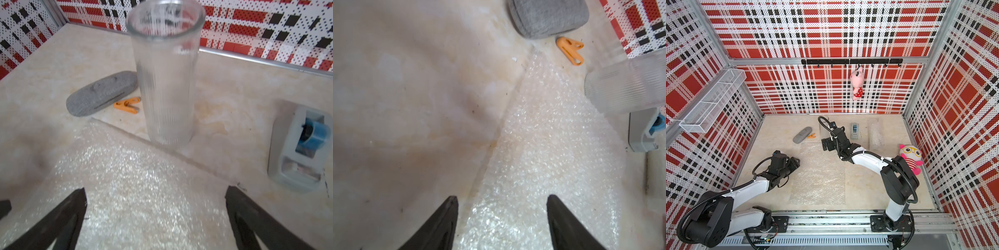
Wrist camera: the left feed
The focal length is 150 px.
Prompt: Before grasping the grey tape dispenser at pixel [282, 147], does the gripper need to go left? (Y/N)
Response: N.

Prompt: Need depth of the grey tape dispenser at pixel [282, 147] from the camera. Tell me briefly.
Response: 22.2 centimetres from the camera.

